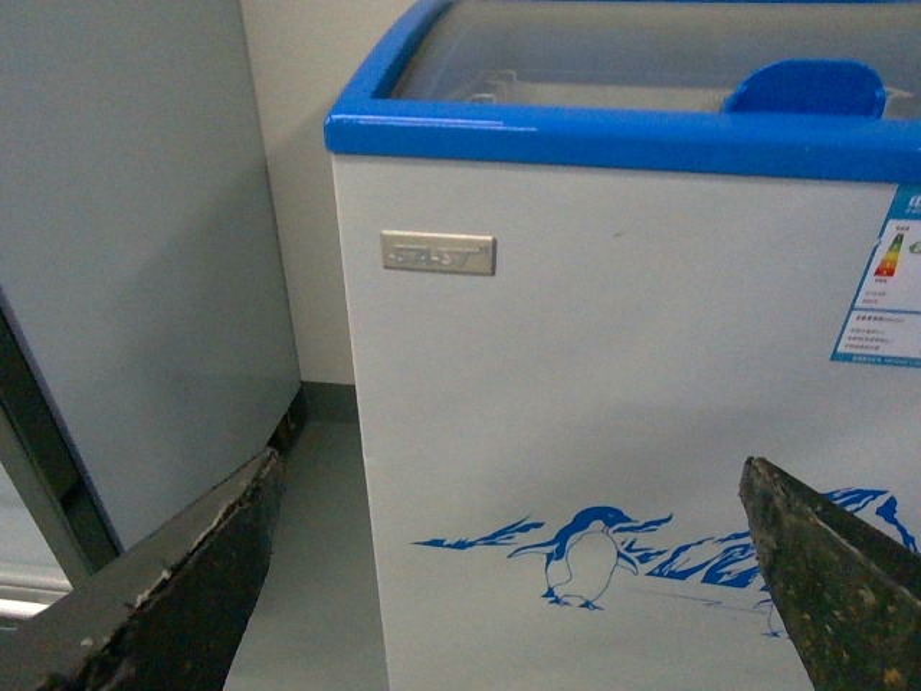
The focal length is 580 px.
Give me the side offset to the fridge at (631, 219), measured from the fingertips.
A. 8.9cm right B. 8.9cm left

A

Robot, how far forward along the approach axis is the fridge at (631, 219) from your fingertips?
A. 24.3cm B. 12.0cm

A

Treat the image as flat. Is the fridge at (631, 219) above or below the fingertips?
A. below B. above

B

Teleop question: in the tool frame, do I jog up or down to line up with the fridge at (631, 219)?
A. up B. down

B

